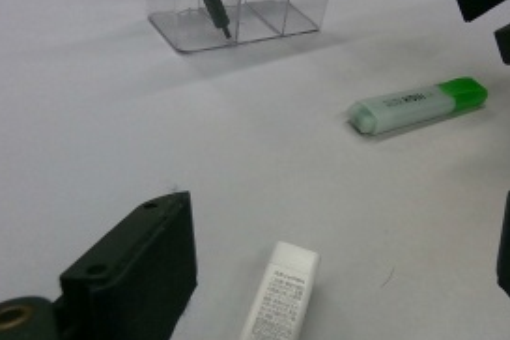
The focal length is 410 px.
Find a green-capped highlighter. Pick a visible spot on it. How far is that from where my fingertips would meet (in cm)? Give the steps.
Where the fingertips would meet: at (350, 212), depth ≈ 11.4 cm
Green-capped highlighter: at (389, 113), depth ≈ 25.4 cm
Forward = object depth − fingertip depth = 25.4 − 11.4 = 14.0 cm
Right of the fingertips ≈ 3.7 cm
Down from the fingertips ≈ -5.3 cm
Straight-line distance = √(forward² + right² + down²) = √(14.0² + 3.7² + (-5.3)²) = 15.4 cm
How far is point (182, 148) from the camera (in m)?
0.22
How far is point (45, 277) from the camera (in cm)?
15.4
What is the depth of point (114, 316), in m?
0.06
